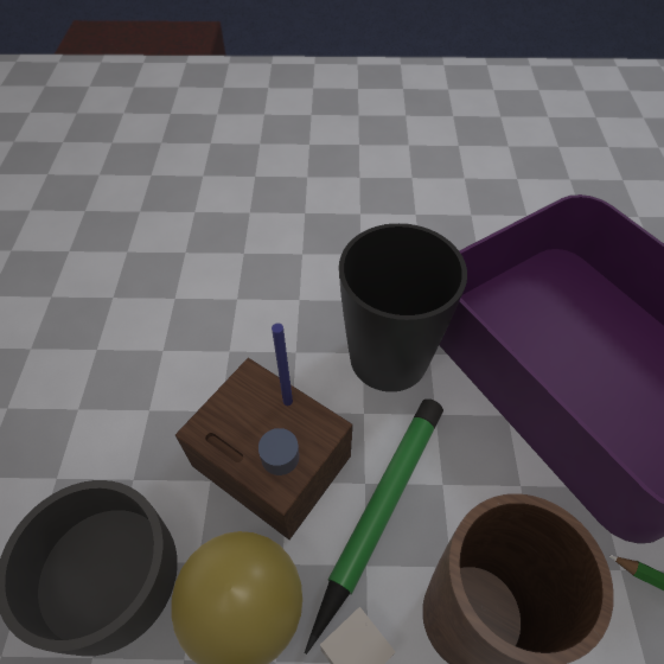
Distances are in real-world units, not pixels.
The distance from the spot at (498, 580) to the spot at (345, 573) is 7cm.
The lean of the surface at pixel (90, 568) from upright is 90 degrees.
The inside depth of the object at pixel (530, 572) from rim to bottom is 9cm.
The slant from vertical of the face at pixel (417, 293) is 6 degrees.
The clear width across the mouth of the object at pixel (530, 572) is 5cm.
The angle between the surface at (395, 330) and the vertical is 4 degrees.
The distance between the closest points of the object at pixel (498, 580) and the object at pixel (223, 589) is 5cm.
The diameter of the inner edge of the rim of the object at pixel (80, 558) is 6cm.
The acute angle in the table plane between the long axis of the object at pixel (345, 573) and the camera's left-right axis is 61 degrees.
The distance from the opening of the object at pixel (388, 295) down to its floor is 8cm.
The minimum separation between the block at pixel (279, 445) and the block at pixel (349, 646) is 5cm.
